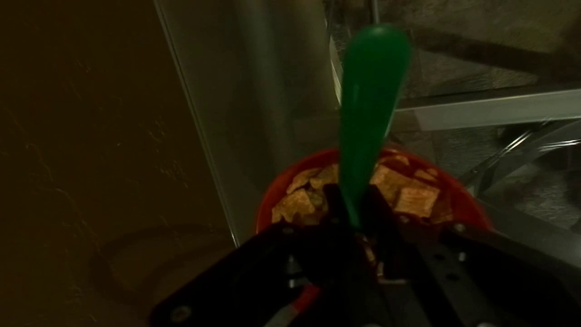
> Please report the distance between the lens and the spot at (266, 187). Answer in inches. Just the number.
9.9
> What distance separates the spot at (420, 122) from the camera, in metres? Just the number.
0.197
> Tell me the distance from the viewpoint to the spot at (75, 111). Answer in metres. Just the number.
0.239
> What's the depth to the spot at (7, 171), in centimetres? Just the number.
20.2
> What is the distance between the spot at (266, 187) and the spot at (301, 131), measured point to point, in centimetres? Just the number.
5.3
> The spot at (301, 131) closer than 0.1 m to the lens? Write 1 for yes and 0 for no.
0
